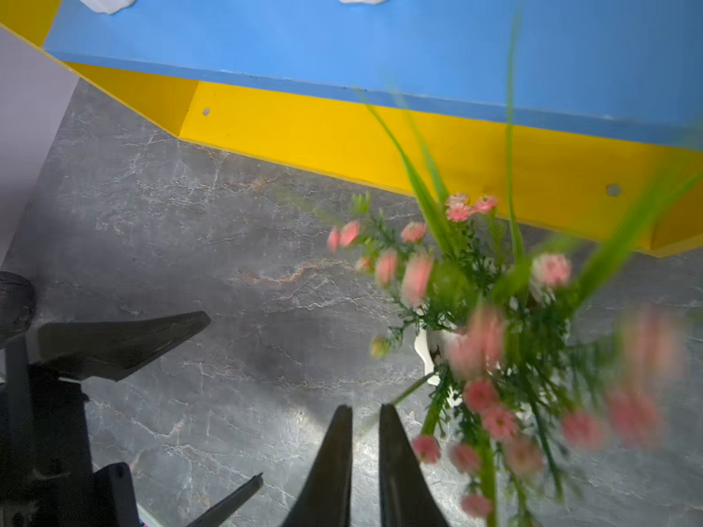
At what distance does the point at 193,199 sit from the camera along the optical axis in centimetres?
36.3

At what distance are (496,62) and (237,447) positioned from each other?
0.347 m

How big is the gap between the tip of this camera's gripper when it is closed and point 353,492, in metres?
0.205

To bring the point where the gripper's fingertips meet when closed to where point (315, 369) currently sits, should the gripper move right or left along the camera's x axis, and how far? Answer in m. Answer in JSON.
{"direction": "left", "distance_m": 0.037}

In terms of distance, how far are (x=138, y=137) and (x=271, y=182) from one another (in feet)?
0.775

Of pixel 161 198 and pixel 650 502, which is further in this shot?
pixel 161 198

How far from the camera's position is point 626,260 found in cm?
21.3

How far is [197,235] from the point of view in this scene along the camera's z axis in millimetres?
352

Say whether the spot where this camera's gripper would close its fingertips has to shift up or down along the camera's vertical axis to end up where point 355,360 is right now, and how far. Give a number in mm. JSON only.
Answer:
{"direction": "down", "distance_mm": 33}

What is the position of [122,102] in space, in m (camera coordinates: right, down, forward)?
(-0.231, -0.153, 0.304)

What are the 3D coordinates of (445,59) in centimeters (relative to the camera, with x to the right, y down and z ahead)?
(4.3, -8.7, 13.1)

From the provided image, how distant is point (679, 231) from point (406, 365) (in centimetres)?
20.3

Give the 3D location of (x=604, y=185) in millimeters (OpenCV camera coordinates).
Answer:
(192, -55, 216)

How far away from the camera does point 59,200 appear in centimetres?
45.2

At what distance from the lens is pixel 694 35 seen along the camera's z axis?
0.328ft

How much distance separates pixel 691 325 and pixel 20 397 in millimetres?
395

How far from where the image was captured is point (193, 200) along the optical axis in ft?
1.189

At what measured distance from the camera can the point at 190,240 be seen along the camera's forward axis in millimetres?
354

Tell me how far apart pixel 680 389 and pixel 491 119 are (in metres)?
0.223

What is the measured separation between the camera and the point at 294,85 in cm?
16.4

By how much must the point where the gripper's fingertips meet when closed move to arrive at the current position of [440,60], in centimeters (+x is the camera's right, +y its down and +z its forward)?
(3.7, -13.6, 3.6)

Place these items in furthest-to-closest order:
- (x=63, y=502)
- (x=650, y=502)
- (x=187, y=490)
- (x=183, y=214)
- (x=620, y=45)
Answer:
(x=183, y=214)
(x=187, y=490)
(x=650, y=502)
(x=63, y=502)
(x=620, y=45)

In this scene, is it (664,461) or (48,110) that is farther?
(48,110)

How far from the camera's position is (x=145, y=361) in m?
0.180

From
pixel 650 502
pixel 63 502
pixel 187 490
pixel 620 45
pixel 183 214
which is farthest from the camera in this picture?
pixel 183 214

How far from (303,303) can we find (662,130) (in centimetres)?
26.3

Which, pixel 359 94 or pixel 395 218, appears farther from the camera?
pixel 395 218
